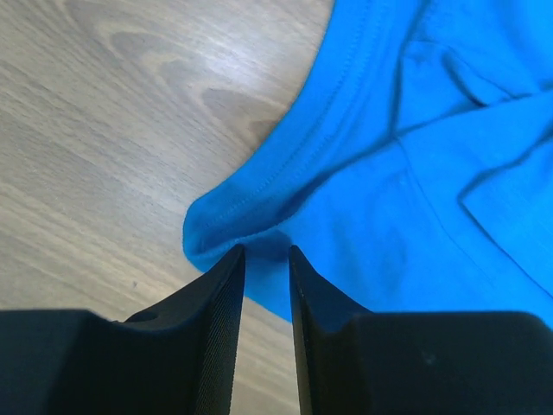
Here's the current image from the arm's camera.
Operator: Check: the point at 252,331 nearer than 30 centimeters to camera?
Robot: yes
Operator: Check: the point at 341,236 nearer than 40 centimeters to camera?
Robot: yes
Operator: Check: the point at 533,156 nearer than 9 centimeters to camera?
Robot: no
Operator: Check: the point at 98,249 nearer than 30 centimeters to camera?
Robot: yes
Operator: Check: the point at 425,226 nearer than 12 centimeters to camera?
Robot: no
